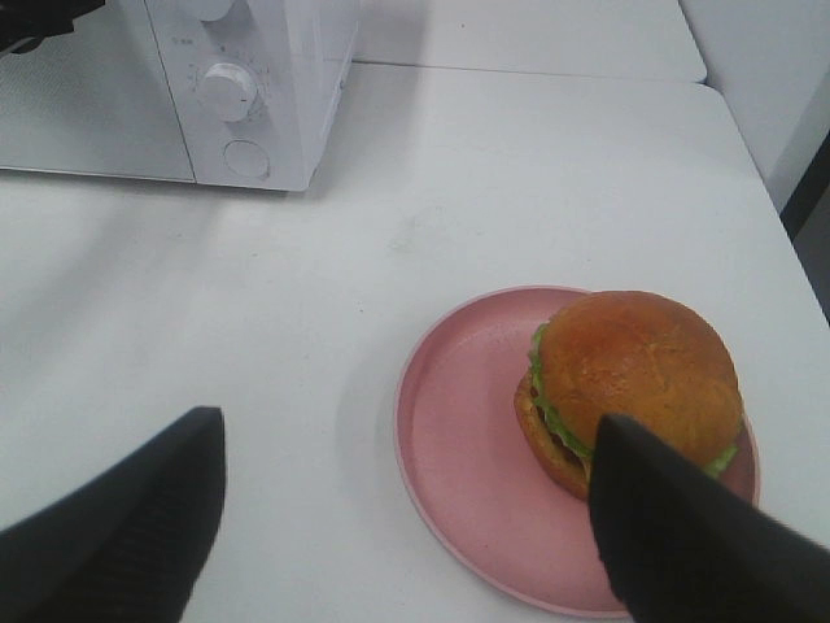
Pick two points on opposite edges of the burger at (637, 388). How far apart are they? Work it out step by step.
Physical size ≈ 11.8 cm
Edge pixels: (515, 408), (736, 373)
Size in pixels = √((736 − 515)² + (408 − 373)²) = 224 px
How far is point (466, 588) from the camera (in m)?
0.33
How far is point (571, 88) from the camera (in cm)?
66.4
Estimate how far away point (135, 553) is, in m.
0.08
